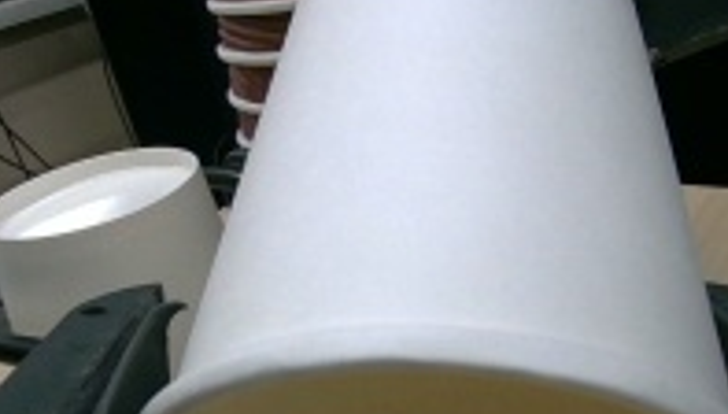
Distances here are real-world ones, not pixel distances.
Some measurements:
The distance from the spot at pixel (238, 267) to the spot at pixel (94, 223) is 11.2 cm.
Seen from the camera, of the spot at pixel (201, 112) and the spot at pixel (238, 267) the further one is the spot at pixel (201, 112).
Between the spot at pixel (441, 68) and the spot at pixel (75, 131), the one lying at greater depth is the spot at pixel (75, 131).
Measured in 3D, the distance from the spot at pixel (123, 338) to the spot at pixel (201, 112) is 142.6 cm.
Looking at the spot at pixel (500, 160) and the spot at pixel (94, 223), the one further back is the spot at pixel (94, 223).
The spot at pixel (123, 338) appears at a camera distance of 8.0 cm.
Measured point to point, the spot at pixel (441, 68) and the spot at pixel (500, 160) are 1.4 cm apart.
